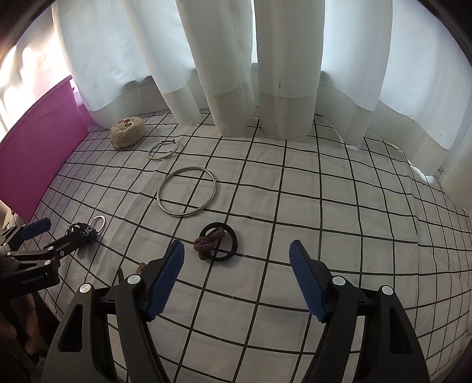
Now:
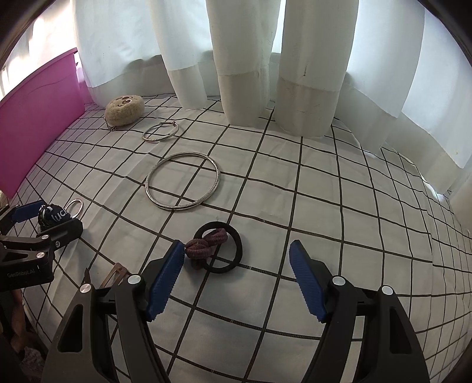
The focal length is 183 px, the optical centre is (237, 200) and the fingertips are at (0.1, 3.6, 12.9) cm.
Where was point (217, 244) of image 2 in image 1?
[218, 239]
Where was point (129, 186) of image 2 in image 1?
[143, 200]
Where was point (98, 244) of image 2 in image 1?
[124, 249]
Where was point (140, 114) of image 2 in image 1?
[143, 134]
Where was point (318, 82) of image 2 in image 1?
[293, 91]
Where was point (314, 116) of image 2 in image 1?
[294, 121]
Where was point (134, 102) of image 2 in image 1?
[136, 125]
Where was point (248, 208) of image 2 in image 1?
[240, 208]
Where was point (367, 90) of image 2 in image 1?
[344, 86]
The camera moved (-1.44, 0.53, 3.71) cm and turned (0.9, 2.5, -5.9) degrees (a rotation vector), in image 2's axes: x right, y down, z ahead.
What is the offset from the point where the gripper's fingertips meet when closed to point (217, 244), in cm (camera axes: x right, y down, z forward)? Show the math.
Match in image 1: (218, 239)
Lens distortion: too large to triangulate
Estimated depth ≈ 12.1 cm
Right of the camera = (x - centre x) · depth / focal length = (217 - 237) · 12.1 / 183 = -1.3 cm
Down from the camera = (y - centre y) · depth / focal length = (244 - 200) · 12.1 / 183 = 2.9 cm
Offset = (right, down, depth) - fingertips = (-1.3, 2.9, 12.1) - (0.1, 3.6, 12.9) = (-1.4, -0.7, -0.8) cm
Between the fingers? yes
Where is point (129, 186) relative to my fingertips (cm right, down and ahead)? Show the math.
Match in image 1: (143, 200)
Lens distortion: too large to triangulate
Estimated depth ≈ 15.7 cm
Right of the camera ≈ -10.7 cm
Down from the camera ≈ -1.4 cm
Offset = (right, down, depth) - fingertips = (-10.7, -1.4, 15.7) - (0.1, 3.6, 12.9) = (-10.8, -5.0, 2.8) cm
Between the fingers? no
